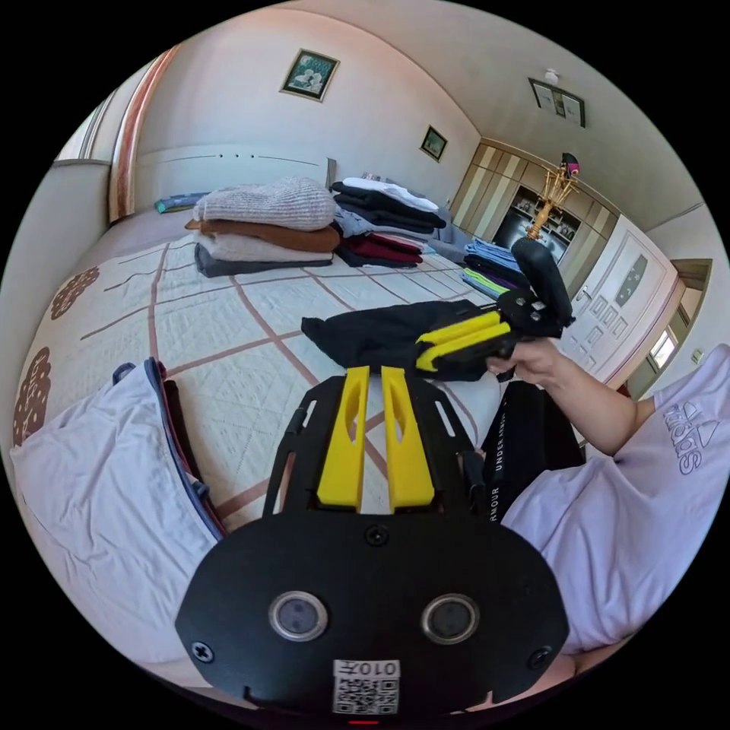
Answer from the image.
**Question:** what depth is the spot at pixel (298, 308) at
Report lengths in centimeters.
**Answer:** About 47.0cm

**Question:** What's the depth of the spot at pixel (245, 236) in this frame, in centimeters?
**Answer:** About 43.1cm

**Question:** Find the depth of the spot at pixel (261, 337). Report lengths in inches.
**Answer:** About 14.8in

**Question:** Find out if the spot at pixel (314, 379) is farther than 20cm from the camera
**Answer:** Yes

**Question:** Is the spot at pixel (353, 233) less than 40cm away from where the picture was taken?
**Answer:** No

